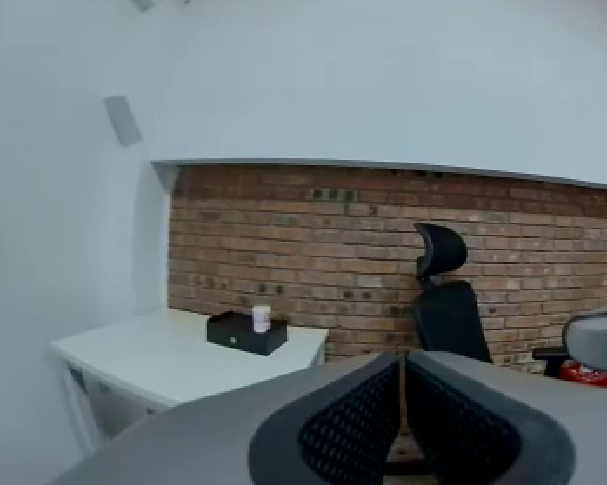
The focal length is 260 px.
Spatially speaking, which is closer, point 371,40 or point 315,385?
point 315,385

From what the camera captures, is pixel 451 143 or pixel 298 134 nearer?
pixel 451 143

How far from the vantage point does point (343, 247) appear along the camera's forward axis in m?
1.079

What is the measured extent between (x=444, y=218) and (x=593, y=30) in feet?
4.649

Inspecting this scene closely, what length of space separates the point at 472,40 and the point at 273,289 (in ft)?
4.551

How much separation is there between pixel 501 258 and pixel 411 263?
405mm

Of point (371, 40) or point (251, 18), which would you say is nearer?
point (371, 40)

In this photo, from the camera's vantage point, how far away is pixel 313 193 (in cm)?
111.7

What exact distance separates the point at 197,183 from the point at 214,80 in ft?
1.533

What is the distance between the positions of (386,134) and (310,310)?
2.526 ft

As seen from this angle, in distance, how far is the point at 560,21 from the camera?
2.029 feet

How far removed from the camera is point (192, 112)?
43.74 inches

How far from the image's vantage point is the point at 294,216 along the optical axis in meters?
1.138

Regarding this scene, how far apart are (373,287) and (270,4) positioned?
1400 mm

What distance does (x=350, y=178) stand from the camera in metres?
1.075

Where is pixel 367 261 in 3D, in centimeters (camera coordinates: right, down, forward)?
(25.6, 8.0, 105.1)

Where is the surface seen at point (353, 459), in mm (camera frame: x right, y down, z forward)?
(11, 70, 72)

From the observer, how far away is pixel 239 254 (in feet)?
3.946

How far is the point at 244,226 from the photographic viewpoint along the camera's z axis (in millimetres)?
1199

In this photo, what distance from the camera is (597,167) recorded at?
628 millimetres

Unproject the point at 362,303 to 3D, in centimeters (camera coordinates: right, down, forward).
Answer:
(23.2, 25.3, 105.4)
